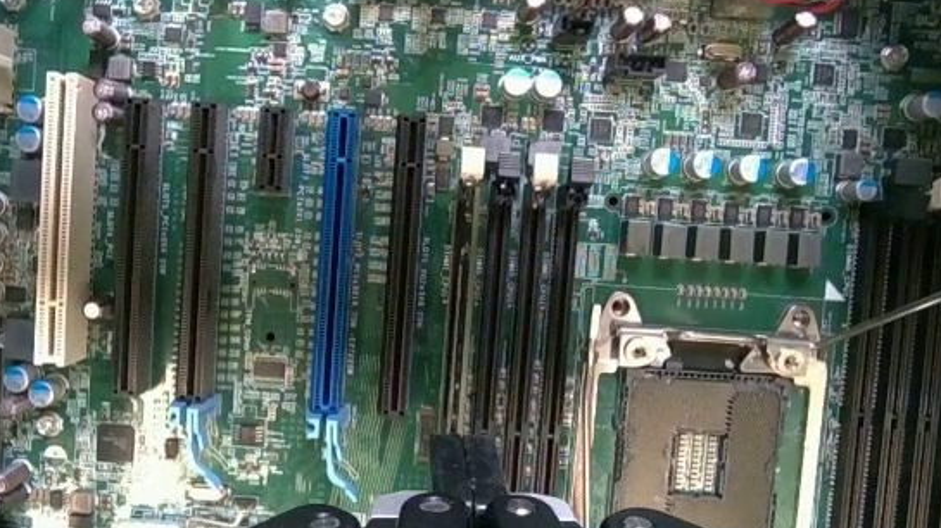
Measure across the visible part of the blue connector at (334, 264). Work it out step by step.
Actual span ~ 9.1 cm
Opposite edges: (325, 418), (344, 108)
Span in the image = sqrt((344 - 325)**2 + (418 - 108)**2) = 311 px
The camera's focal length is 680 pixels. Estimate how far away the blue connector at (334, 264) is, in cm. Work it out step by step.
Depth = focal length * actual span / span in the image = 680 * 9.1 / 311 = 19.9 cm
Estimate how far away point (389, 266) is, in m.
0.207
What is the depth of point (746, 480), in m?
0.209
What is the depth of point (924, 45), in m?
0.204
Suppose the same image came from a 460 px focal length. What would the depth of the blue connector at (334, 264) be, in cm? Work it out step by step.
Depth = focal length * actual span / span in the image = 460 * 9.1 / 311 = 13.5 cm
